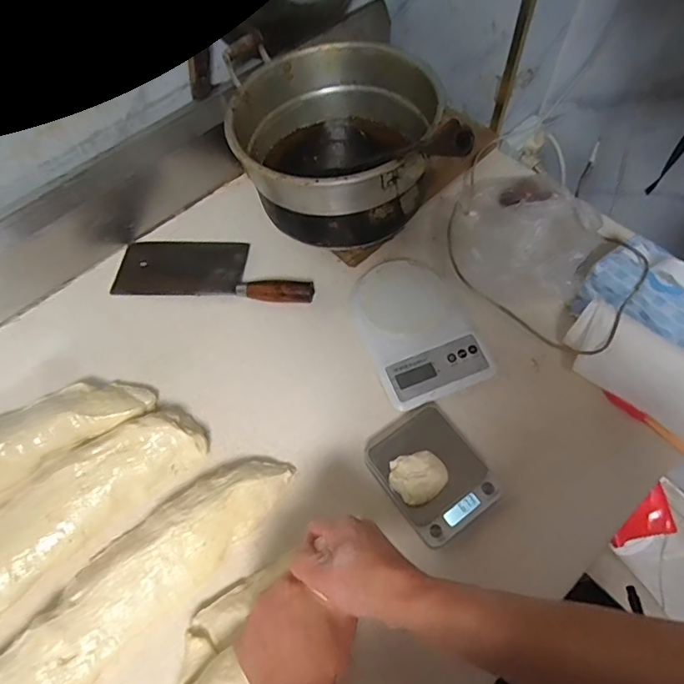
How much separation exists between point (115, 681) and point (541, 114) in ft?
3.322

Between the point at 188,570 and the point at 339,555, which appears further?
the point at 188,570

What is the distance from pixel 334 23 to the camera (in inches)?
31.00

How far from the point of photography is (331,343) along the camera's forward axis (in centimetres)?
67.2

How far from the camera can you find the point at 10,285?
69.5 cm

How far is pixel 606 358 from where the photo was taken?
59.8 centimetres

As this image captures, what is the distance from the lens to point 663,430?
57.4cm

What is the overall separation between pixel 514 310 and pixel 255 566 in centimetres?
43.1

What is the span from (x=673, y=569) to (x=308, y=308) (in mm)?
1258

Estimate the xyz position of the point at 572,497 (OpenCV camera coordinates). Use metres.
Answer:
(0.270, 0.182, 0.581)

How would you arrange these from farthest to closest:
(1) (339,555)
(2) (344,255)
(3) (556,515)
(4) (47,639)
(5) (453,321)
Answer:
(2) (344,255) → (5) (453,321) → (3) (556,515) → (4) (47,639) → (1) (339,555)

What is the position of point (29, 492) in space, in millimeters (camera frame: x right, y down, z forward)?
(-337, 163, 536)

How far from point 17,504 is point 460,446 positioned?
0.488 metres

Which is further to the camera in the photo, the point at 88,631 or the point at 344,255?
the point at 344,255

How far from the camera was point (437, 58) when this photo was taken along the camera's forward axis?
2.779ft

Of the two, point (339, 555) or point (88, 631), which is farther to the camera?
point (88, 631)

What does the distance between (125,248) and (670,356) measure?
2.476ft

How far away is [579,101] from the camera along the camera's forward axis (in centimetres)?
82.8

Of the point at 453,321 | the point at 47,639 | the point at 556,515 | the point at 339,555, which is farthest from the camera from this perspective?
the point at 453,321

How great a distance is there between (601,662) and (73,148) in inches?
30.10

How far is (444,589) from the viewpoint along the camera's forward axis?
340 mm

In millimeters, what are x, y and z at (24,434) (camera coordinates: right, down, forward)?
(-367, 106, 573)

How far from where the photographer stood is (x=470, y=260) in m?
0.653
